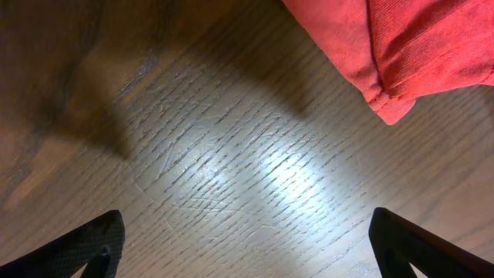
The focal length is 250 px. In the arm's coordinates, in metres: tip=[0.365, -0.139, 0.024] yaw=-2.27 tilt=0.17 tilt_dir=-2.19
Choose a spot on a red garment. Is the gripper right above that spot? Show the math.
Red garment: pixel (401, 54)
Going straight down, the gripper lands at: (232, 179)
Offset right in the picture: about 0.064 m
Offset up in the picture: about 0.060 m
Picture right, in the arm's axes = (cos(yaw), sin(yaw)) = (cos(-2.27), sin(-2.27)) = (-0.644, -0.765)
Picture up, in the arm's axes = (-sin(yaw), cos(yaw)) = (0.765, -0.644)
Move = offset right * picture right + offset up * picture up = 0.064 * (-0.644, -0.765) + 0.060 * (0.765, -0.644) = (0.005, -0.088) m
New position = tip + move = (0.365, -0.139) + (0.005, -0.088) = (0.370, -0.227) m
Length of the move = sqrt(0.005^2 + (-0.088)^2) = 0.088 m
Lined up (within 0.02 m)? 0.088 >= 0.02, so no
